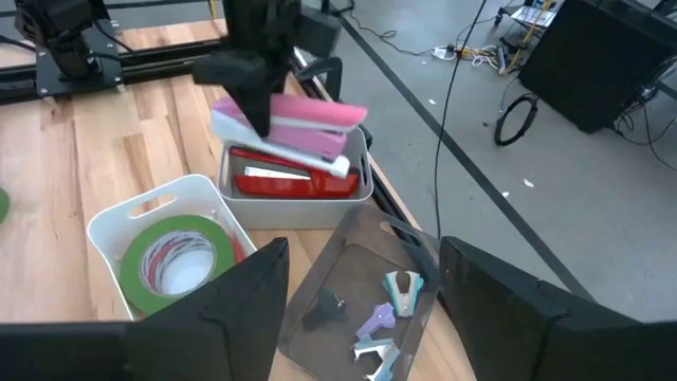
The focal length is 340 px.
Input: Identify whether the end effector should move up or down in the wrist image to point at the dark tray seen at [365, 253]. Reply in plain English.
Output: To aim directly at the dark tray, the end effector must shift, in its own camera frame, down.
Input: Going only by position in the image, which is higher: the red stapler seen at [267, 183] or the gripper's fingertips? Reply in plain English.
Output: The red stapler seen at [267, 183] is higher in the image.
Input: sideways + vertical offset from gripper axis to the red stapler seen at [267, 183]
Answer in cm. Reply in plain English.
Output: The in-plane displacement from the gripper axis to the red stapler seen at [267, 183] amounts to 11 cm left and 10 cm down.
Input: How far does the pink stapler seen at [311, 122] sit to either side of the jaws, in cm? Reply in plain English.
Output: Taken left-right from the claw, the pink stapler seen at [311, 122] is located 4 cm left.
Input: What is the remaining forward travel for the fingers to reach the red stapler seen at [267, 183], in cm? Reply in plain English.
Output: The along-axis distance from the fingertips to the red stapler seen at [267, 183] works out to 36 cm.
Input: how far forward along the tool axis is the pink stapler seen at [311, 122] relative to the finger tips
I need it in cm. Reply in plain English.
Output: Along where the gripper points, the separation between its tips and the pink stapler seen at [311, 122] is 28 cm.
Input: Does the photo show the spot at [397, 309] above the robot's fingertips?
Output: No.
